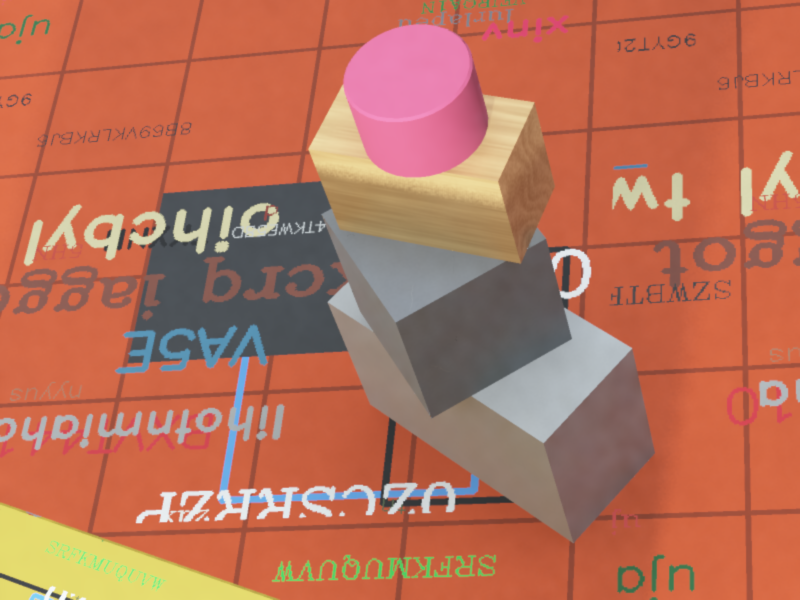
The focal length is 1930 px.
How far from the camera would you say the cylinder at (416, 100) is?
1. 66.2 centimetres
2. 135.8 centimetres
3. 94.8 centimetres
4. 46.2 centimetres

4.

How far from the camera would you say the block at (453, 311) is?
1. 76.2 centimetres
2. 115.7 centimetres
3. 33.0 centimetres
4. 50.1 centimetres

4.

How far from the camera would you say pixel (570, 252) is?
1. 124.0 centimetres
2. 87.8 centimetres
3. 62.1 centimetres
4. 175.2 centimetres

3.

How far from the camera would you say pixel (389, 344) is?
1. 53.1 centimetres
2. 97.9 centimetres

1.

How far from the camera would you say pixel (170, 285) is?
1. 16.8 centimetres
2. 33.0 centimetres
3. 65.1 centimetres
4. 8.5 centimetres

3.

